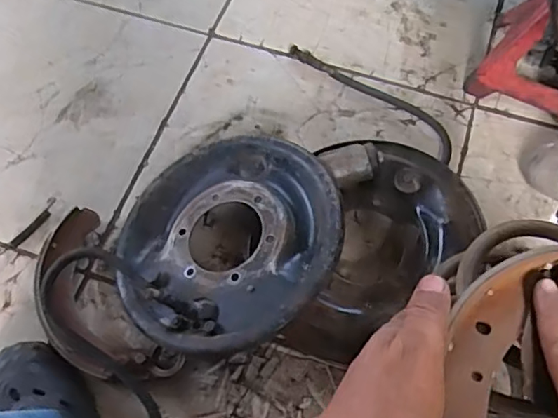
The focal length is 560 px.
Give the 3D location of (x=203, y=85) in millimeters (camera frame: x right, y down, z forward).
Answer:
(-109, -177, 809)

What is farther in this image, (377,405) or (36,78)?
(36,78)

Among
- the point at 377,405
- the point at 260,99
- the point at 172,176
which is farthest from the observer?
the point at 260,99

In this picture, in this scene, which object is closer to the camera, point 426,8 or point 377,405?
point 377,405

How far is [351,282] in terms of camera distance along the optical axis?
67.9cm

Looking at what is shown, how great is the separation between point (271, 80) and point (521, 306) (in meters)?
0.554

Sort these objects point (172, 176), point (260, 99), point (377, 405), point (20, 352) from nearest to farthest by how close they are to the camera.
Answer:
point (377, 405) < point (20, 352) < point (172, 176) < point (260, 99)

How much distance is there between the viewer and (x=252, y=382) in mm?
642

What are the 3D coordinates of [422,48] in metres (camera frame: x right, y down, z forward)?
(0.213, -0.237, 0.832)

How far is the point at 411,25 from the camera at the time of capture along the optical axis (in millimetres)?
850

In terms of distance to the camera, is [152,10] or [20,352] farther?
[152,10]

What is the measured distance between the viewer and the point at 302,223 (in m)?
0.642

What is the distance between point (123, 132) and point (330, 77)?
30.3 cm

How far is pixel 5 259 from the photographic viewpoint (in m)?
0.701

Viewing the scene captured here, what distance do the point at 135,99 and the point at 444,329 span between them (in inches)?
24.08

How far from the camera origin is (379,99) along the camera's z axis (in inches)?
31.31

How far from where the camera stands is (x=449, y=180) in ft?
2.231

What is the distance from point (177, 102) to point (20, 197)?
0.800 ft

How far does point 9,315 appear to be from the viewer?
0.678 metres

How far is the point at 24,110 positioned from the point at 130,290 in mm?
325

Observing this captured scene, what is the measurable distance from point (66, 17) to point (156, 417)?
1.983 ft

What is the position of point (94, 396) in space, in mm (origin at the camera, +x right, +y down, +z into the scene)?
(-202, 205, 617)

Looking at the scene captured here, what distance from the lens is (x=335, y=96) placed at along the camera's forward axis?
801 mm
